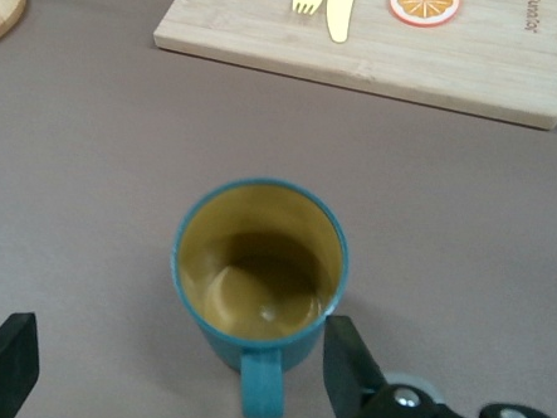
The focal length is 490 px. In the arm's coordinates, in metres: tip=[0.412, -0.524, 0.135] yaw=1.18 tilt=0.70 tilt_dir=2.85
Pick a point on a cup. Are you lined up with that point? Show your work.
Cup: at (259, 254)
Going straight down, the gripper lands at: (219, 407)
Offset right in the picture ≈ 0.030 m
Offset up in the picture ≈ 0.090 m
Picture right, in the arm's axes = (cos(yaw), sin(yaw)) = (cos(1.18), sin(1.18)) = (0.381, 0.925)
Picture up, in the arm's axes = (-sin(yaw), cos(yaw)) = (-0.925, 0.381)
Move = offset right × picture right + offset up × picture up = 0.030 × (0.381, 0.925) + 0.090 × (-0.925, 0.381) = (-0.072, 0.062) m
Goal = tip + move = (0.412, -0.524) + (-0.072, 0.062) = (0.340, -0.462) m
Length of the move = √((-0.072)² + 0.062²) = 0.095 m
Lined up (within 0.02 m)? 0.095 ≥ 0.02, so no
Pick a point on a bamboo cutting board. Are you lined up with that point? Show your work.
Bamboo cutting board: at (490, 64)
Going straight down, the gripper lands at: (219, 407)
Offset right in the picture ≈ 0.221 m
Offset up in the picture ≈ 0.231 m
Picture right, in the arm's axes = (cos(yaw), sin(yaw)) = (cos(1.18), sin(1.18)) = (0.381, 0.925)
Picture up, in the arm's axes = (-sin(yaw), cos(yaw)) = (-0.925, 0.381)
Move = offset right × picture right + offset up × picture up = 0.221 × (0.381, 0.925) + 0.231 × (-0.925, 0.381) = (-0.129, 0.292) m
Goal = tip + move = (0.412, -0.524) + (-0.129, 0.292) = (0.283, -0.232) m
Length of the move = √((-0.129)² + 0.292²) = 0.319 m
Lined up (within 0.02 m)? 0.319 ≥ 0.02, so no
